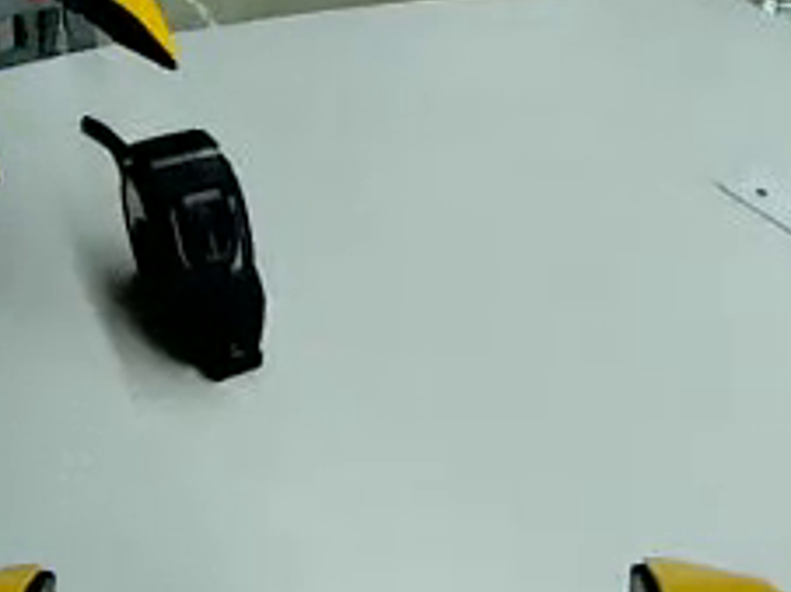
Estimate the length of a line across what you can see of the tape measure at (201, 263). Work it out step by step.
True size ≈ 10.8 cm
Opposite edges: (154, 139), (241, 368)
Size in pixels = √((241 - 154)² + (368 - 139)²) = 245 px
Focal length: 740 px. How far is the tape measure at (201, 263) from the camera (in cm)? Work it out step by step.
Depth = focal length · true size / size in pixels = 740 · 10.8 / 245 = 32.6 cm
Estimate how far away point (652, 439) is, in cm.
29.4
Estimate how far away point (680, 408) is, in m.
0.310
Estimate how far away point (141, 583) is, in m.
0.230
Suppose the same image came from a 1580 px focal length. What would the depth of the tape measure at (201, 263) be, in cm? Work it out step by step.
Depth = focal length · true size / size in pixels = 1580 · 10.8 / 245 = 69.6 cm
